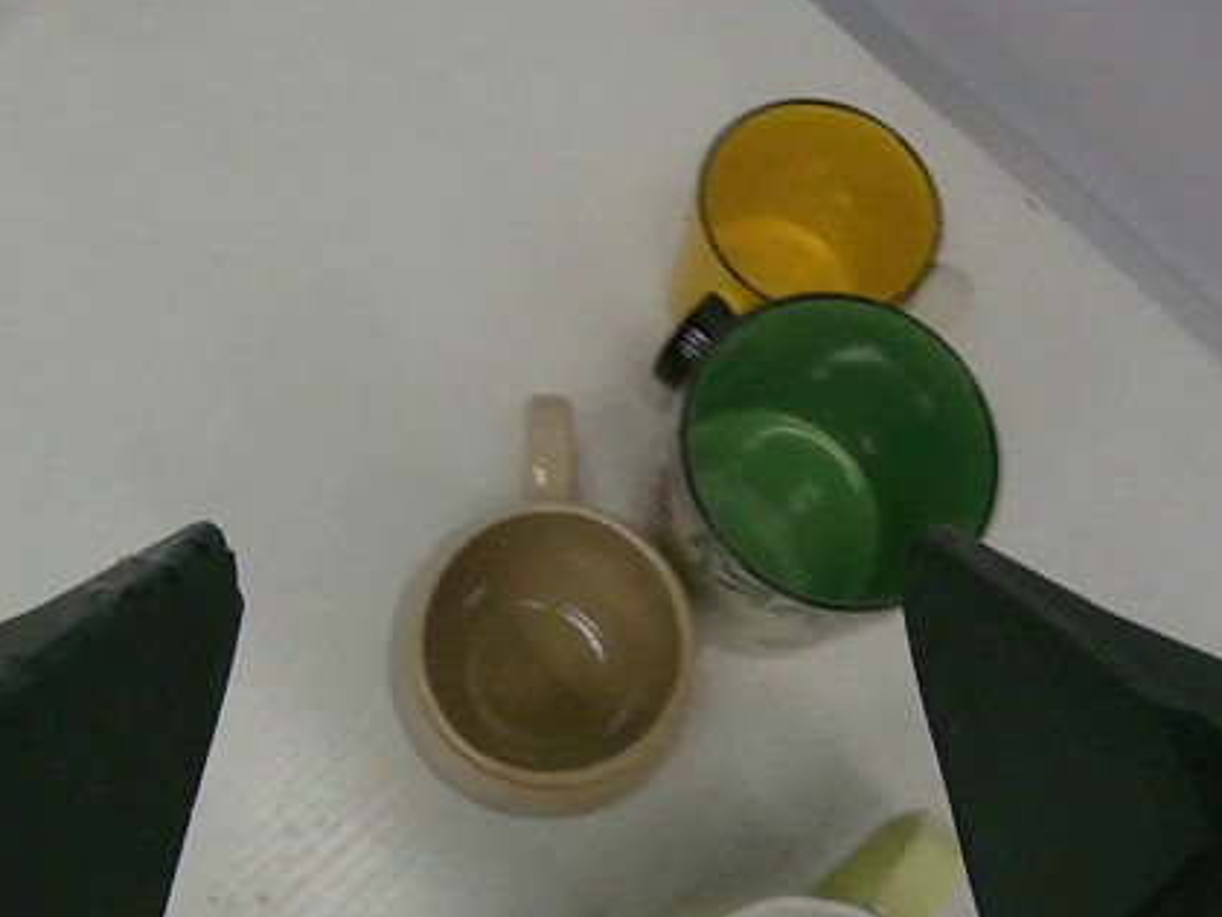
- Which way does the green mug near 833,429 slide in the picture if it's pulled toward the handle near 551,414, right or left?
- Left
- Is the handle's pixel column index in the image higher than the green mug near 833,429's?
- No
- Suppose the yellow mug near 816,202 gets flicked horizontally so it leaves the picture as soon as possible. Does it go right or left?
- Right
